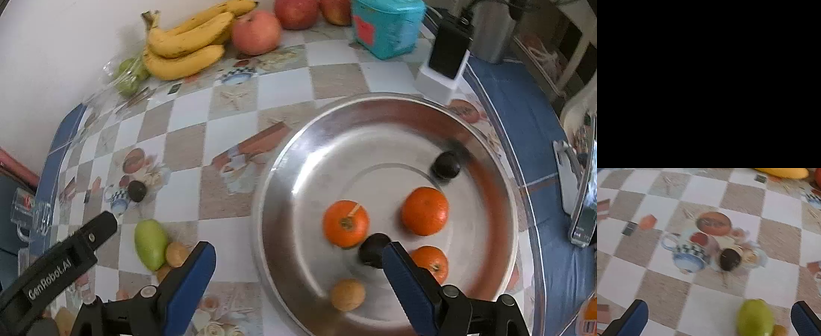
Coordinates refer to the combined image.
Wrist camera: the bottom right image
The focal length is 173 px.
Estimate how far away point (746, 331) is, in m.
0.157
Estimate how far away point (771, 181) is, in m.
0.289
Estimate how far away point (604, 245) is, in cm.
23.3
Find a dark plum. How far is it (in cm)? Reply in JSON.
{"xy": [729, 259], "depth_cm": 20.4}
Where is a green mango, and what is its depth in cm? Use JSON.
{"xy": [755, 324], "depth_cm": 15.5}
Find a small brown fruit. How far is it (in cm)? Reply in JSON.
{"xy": [780, 335], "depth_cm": 16.2}
